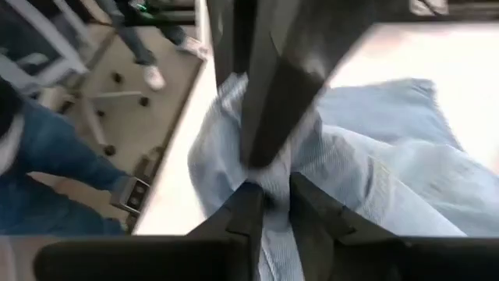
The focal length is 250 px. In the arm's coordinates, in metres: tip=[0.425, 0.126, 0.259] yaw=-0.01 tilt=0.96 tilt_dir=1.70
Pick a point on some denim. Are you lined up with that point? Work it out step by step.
Denim: at (272, 181)
Going straight down, the gripper lands at: (275, 184)
Gap right in the image ≈ 0.001 m
Gap up in the image ≈ -0.006 m
Image right, in the arm's axes = (cos(yaw), sin(yaw)) = (cos(-0.01), sin(-0.01)) = (1.000, -0.010)
Image up, in the arm's axes = (-sin(yaw), cos(yaw)) = (0.010, 1.000)
Move = gap right × image right + gap up × image up = 0.001 × (1.000, -0.010) + (-0.006) × (0.010, 1.000) = (0.001, -0.006) m
Target = tip + move = (0.425, 0.126) + (0.001, -0.006) = (0.426, 0.120) m
Distance to move = √(0.001² + (-0.006)²) = 0.006 m
Lined up (within 0.02 m)? 0.006 < 0.02, so yes
